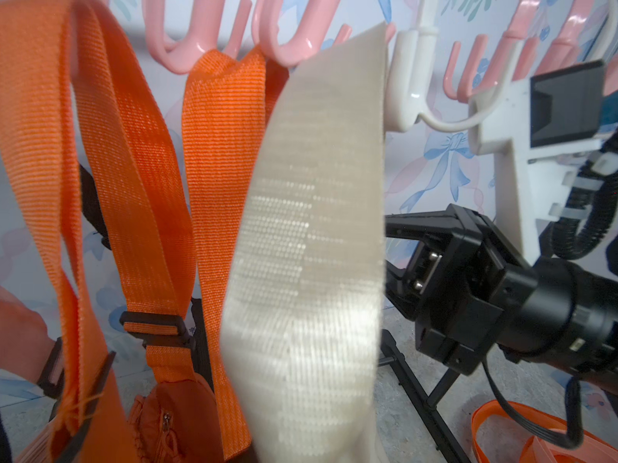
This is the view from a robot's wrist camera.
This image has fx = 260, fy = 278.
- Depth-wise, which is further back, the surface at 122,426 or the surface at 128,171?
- The surface at 128,171
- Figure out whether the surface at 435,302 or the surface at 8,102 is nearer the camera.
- The surface at 8,102
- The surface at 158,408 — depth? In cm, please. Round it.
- 23 centimeters
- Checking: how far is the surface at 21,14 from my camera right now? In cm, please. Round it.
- 8 centimeters
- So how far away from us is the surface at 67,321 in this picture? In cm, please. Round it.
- 7 centimeters
